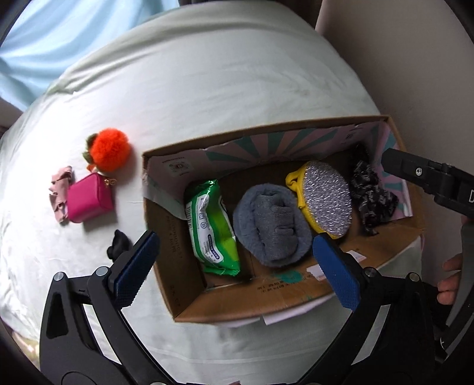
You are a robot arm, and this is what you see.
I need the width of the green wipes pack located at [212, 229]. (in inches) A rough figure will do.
Best guess: 2 in.

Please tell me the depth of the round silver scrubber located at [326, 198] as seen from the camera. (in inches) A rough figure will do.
8 in from the camera.

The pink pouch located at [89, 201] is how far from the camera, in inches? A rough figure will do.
Estimated at 8 in.

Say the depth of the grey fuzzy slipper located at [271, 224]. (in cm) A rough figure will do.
17 cm from the camera.

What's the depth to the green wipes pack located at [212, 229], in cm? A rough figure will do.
18 cm or so.

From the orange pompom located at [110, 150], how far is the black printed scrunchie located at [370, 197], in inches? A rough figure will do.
About 15 in, straight-line.

